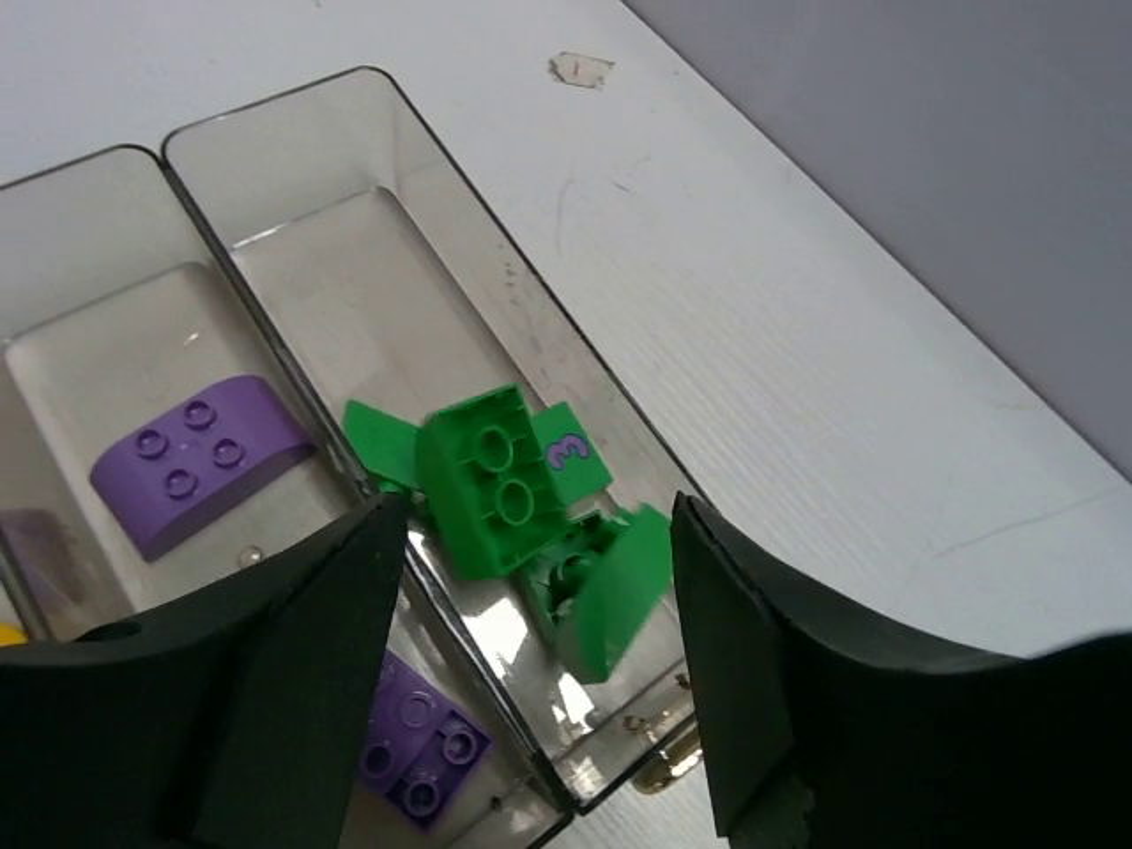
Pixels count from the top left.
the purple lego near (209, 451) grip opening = 36 mm
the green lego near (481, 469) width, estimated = 37 mm
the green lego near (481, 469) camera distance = 203 mm
